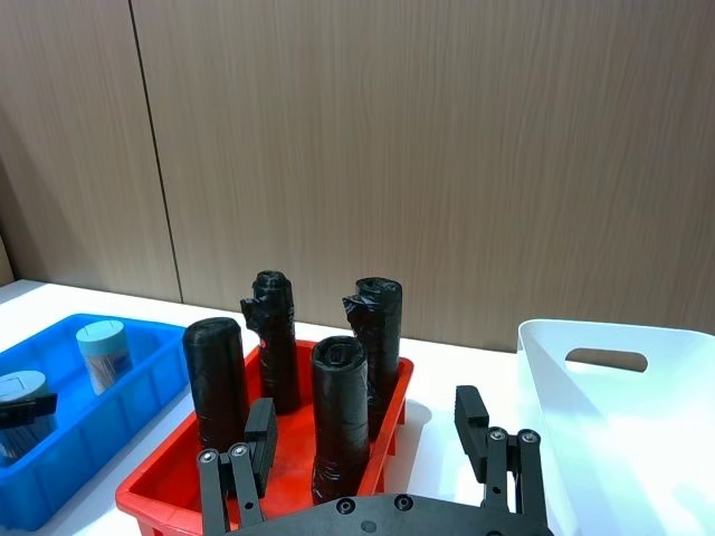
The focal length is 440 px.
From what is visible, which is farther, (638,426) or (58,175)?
(58,175)

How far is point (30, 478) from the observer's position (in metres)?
0.348

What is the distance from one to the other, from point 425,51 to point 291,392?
42.2 centimetres

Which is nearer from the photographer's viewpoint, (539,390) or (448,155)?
(539,390)

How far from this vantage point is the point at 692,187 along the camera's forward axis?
18.81 inches

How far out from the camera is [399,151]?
0.564 metres

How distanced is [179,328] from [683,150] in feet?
1.999

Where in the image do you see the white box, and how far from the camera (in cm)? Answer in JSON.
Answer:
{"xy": [626, 448], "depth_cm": 43.9}

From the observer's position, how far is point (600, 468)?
419mm

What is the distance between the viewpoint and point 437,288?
615 mm

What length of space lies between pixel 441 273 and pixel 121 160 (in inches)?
21.04

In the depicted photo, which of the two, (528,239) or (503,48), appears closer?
(503,48)

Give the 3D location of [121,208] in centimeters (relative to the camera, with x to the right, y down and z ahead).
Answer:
(-39.4, -10.2, 73.6)

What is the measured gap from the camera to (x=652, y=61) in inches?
17.72

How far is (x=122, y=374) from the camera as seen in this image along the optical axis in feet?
1.697

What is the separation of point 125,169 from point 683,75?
75.2 centimetres

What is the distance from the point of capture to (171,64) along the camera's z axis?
618 millimetres

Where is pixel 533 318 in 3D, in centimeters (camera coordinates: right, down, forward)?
(23.8, 6.7, 58.7)
